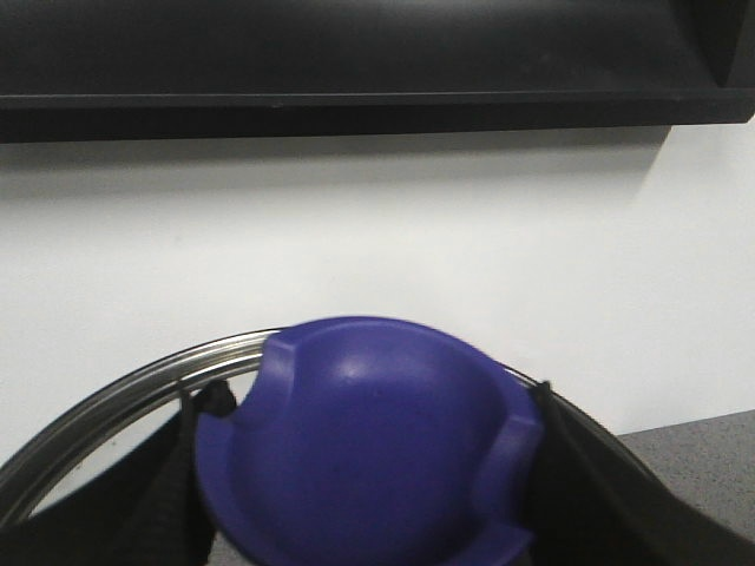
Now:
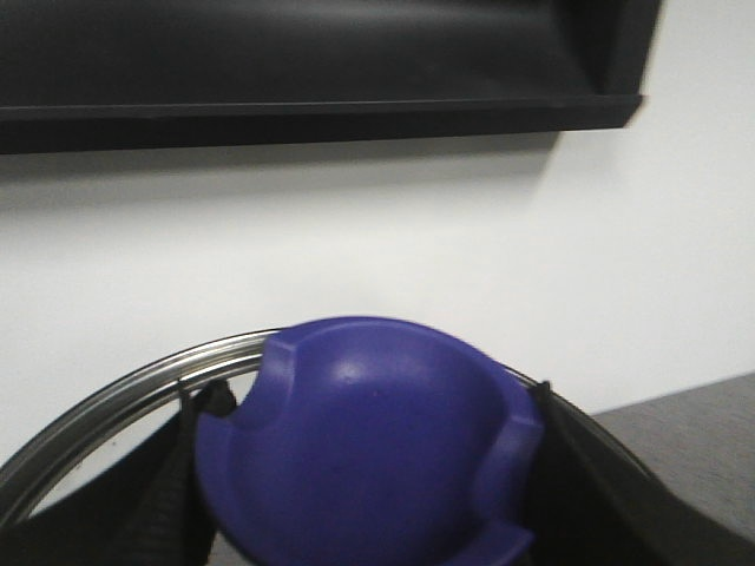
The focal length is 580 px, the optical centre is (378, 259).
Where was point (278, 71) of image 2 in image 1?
[393, 61]
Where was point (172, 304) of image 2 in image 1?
[274, 288]
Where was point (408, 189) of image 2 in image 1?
[507, 182]
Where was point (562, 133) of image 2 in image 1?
[675, 128]
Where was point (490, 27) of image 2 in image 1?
[606, 16]
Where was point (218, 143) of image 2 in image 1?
[332, 131]
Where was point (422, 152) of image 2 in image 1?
[524, 145]
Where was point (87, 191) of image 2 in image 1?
[203, 176]
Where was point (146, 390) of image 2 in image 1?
moved
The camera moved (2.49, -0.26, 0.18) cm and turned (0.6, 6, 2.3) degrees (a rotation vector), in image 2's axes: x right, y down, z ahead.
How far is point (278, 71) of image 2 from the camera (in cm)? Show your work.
In image 1: (393, 61)
Lens distortion: small
Without the rotation = (393, 61) rotated by (-0.6, -6, -2.3) degrees = (324, 68)
Shift in x = 324 - 278 = 46 px
Pixels from centre = 324 - 378 = -54 px
Depth = (focal length * move right - pixels from centre * move ahead) / shift = (580 * 2.49 - (-54) * 0.18) / 46 = (1444.2 - (-9.72)) / 46 = 1453.92 / 46 = 31.6 cm
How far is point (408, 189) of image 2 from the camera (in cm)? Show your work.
In image 1: (507, 182)
Lens distortion: small
Without the rotation = (507, 182) rotated by (-0.6, -6, -2.3) degrees = (441, 186)
Shift in x = 441 - 408 = 33 px
Pixels from centre = 441 - 378 = 63 px
Depth = (focal length * move right - pixels from centre * move ahead) / shift = (580 * 2.49 - 63 * 0.18) / 33 = (1444.2 - 11.34) / 33 = 1432.86 / 33 = 43.4 cm
